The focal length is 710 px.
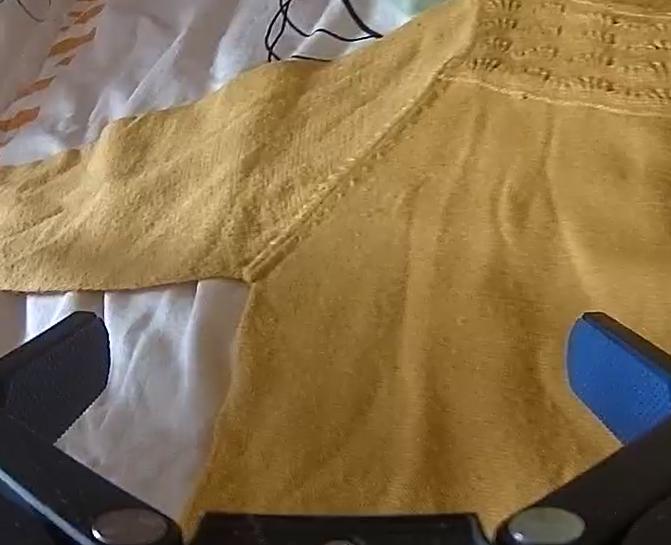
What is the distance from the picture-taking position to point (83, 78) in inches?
19.44

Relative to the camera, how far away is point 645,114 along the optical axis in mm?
217

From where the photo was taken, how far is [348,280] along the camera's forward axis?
0.823 feet

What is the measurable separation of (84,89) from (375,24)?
0.784ft

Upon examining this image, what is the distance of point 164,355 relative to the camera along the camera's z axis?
0.280 m

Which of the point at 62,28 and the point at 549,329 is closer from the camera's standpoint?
the point at 549,329

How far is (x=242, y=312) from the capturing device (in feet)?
0.884

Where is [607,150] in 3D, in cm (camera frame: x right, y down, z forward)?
(9.0, -3.8, 21.9)

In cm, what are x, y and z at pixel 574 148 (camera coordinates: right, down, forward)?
(8.1, -4.1, 22.8)

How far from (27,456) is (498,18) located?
0.280 metres

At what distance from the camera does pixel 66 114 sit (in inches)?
18.55

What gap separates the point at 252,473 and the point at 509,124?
152 mm

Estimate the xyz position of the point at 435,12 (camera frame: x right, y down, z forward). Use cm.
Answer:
(4.9, -12.6, 32.6)

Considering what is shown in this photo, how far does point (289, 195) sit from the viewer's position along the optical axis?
0.292 m

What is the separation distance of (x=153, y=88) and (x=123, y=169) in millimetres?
70

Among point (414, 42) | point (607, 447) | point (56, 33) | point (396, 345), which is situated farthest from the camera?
point (56, 33)

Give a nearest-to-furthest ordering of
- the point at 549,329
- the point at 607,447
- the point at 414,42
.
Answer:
1. the point at 607,447
2. the point at 549,329
3. the point at 414,42

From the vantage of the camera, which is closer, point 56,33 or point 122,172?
point 122,172

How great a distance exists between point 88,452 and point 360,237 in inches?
5.48

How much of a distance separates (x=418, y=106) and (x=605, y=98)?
0.268ft

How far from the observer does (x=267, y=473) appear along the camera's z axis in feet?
0.713

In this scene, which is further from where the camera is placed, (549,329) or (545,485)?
(549,329)

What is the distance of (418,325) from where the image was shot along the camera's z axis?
0.225 metres
